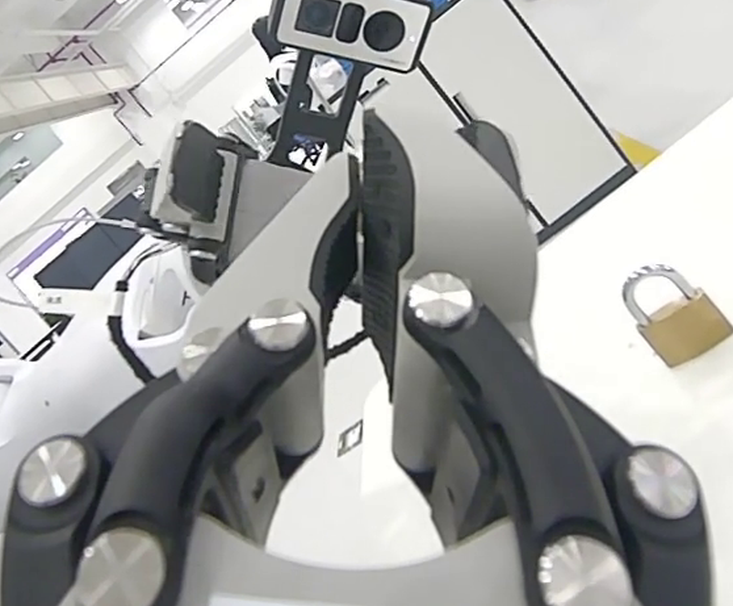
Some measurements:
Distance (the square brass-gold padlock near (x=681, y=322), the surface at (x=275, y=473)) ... 34 centimeters
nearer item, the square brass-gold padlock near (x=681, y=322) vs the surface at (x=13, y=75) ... The square brass-gold padlock near (x=681, y=322)
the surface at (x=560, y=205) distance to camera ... 220 centimeters
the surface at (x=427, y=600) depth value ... 8 centimeters
